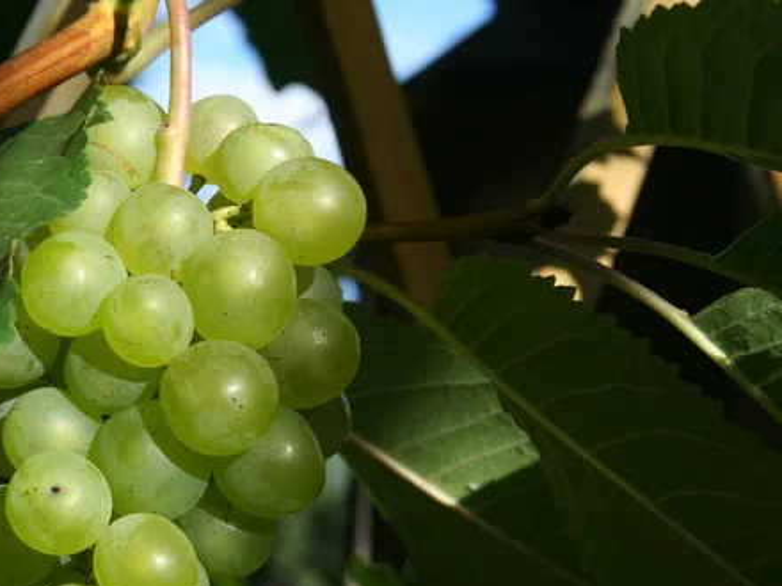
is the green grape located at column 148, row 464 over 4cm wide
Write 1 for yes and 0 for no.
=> 0
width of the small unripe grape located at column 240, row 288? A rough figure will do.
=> 2cm
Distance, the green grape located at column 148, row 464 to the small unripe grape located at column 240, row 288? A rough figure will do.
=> 3cm
